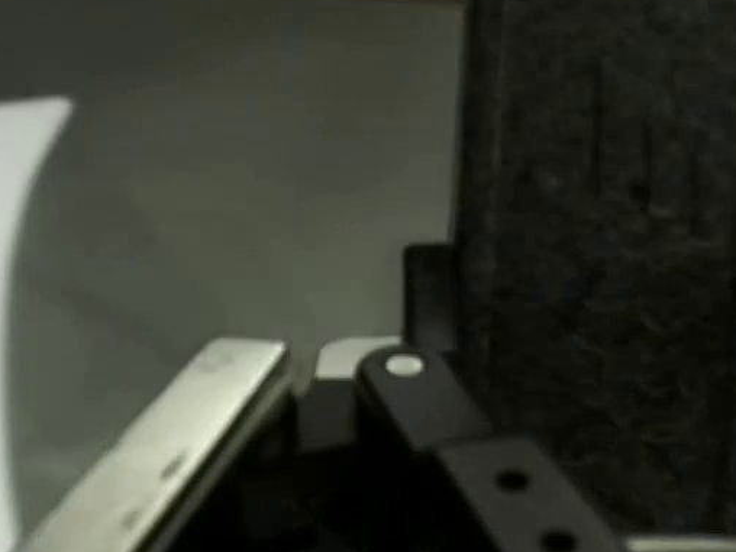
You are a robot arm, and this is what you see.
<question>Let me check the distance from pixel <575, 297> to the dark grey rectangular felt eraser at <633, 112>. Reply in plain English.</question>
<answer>Straight-line distance, pixel <575, 297> to the dark grey rectangular felt eraser at <633, 112>: 29mm.</answer>
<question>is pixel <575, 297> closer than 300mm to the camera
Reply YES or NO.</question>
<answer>YES</answer>
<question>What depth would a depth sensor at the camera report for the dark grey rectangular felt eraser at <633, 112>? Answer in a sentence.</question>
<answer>The z-distance from the camera to the dark grey rectangular felt eraser at <633, 112> is 150mm.</answer>
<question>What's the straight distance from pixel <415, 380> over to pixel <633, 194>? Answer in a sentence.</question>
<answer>Going straight from pixel <415, 380> to pixel <633, 194> covers 51mm.</answer>
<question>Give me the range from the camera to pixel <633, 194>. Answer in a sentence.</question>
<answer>Judging by eye, pixel <633, 194> is 153mm from the camera.</answer>
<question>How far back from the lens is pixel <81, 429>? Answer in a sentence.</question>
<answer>From where the picture was taken, pixel <81, 429> is about 297mm away.</answer>
